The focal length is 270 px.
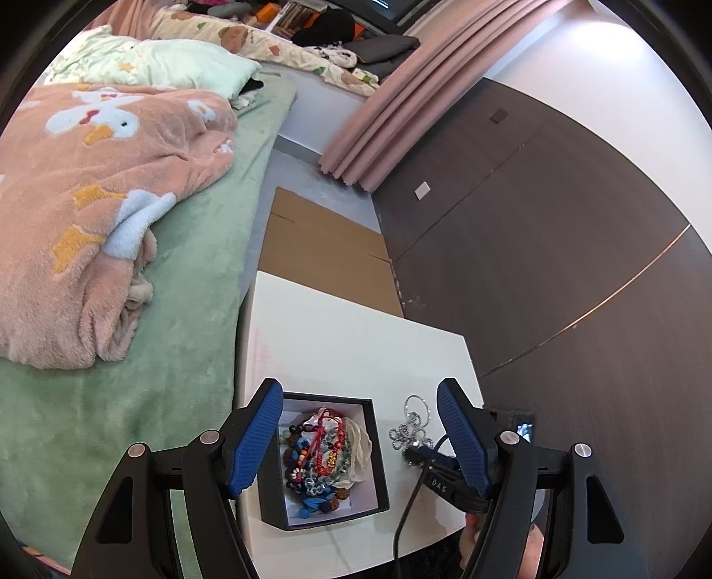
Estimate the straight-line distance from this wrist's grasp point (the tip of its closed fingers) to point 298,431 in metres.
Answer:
0.136

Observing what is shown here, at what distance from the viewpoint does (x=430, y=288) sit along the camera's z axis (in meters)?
1.166

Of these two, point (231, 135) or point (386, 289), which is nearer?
point (231, 135)

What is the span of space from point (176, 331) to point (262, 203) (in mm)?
1036

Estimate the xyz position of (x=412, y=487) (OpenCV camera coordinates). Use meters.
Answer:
(0.069, 0.227, 0.294)

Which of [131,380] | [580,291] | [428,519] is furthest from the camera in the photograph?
[580,291]

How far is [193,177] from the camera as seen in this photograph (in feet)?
1.034

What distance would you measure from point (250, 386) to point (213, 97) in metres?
0.586

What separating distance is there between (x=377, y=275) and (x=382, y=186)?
0.794 meters

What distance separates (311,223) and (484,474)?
1.284m

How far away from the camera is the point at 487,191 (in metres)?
1.004

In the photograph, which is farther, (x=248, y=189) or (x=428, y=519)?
(x=248, y=189)

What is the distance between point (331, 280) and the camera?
1.103 m

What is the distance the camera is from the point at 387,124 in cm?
128.5

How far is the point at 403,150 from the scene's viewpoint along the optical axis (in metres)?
1.449

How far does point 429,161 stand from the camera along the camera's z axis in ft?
4.502

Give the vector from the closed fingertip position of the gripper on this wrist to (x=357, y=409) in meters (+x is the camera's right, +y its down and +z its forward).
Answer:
(-0.001, 0.065, 0.130)

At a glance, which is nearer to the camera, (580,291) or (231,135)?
(231,135)

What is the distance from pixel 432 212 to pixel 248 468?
136.9 centimetres

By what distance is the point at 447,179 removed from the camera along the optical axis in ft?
4.003

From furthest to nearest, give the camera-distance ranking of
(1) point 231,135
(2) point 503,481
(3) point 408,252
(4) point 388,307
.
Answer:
1. (3) point 408,252
2. (4) point 388,307
3. (1) point 231,135
4. (2) point 503,481

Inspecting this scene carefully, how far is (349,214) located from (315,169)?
0.426 m

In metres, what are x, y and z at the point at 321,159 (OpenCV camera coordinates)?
(-0.224, -0.924, 1.494)

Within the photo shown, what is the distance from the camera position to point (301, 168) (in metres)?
1.493

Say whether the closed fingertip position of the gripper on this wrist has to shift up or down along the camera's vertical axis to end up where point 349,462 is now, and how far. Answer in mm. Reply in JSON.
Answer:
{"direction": "down", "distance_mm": 113}

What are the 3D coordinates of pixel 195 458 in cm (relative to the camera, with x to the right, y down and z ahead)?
(-4.7, 4.3, 6.0)

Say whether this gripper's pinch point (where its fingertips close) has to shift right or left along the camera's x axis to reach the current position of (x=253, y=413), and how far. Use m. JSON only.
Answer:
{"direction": "left", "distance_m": 0.036}
